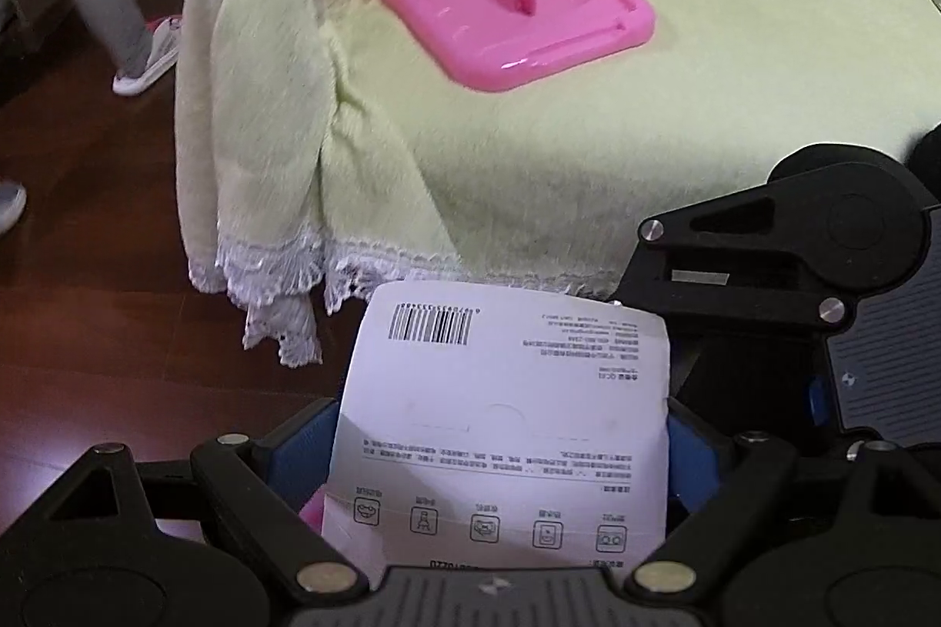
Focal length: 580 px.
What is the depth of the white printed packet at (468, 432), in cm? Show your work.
Actual size ~ 7.7 cm
Edge pixels: (335, 432), (668, 432)
Size in the image = 668 - 335 = 333 px
Depth = focal length * actual size / size in the image = 580 * 7.7 / 333 = 13.4 cm
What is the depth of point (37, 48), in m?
1.158
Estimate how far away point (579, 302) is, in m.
0.143
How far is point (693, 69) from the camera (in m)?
0.408
